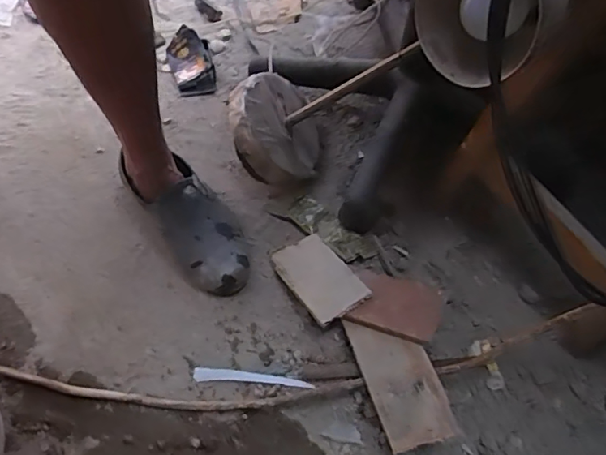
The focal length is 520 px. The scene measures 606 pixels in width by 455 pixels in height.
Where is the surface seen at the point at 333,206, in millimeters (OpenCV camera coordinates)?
(45, -30, 785)

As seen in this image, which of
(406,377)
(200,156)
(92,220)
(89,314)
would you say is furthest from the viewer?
(200,156)

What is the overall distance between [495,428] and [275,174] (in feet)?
1.43

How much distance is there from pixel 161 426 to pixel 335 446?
213 mm

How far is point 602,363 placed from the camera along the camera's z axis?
65.1 centimetres

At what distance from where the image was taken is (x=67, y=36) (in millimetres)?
566

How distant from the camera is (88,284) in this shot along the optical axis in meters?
0.71

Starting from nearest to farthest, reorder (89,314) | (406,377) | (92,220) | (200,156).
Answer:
(406,377), (89,314), (92,220), (200,156)

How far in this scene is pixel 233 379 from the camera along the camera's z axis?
65.2 centimetres

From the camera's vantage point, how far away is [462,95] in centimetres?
85.8

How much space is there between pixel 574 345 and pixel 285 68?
57.1cm

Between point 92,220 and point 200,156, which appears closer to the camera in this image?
point 92,220

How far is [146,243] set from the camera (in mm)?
745

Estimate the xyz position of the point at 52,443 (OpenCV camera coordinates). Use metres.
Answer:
(-0.297, 0.255, 0.588)

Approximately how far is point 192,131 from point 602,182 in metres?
0.67

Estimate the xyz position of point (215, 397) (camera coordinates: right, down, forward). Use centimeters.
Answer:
(-11.1, 21.4, 63.7)

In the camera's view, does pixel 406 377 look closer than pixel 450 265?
Yes

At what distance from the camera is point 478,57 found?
512mm

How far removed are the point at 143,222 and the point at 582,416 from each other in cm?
64.0

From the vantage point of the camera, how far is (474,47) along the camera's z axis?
512 millimetres

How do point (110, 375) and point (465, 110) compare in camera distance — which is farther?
point (465, 110)

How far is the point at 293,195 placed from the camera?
800mm

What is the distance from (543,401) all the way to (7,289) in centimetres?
71.4
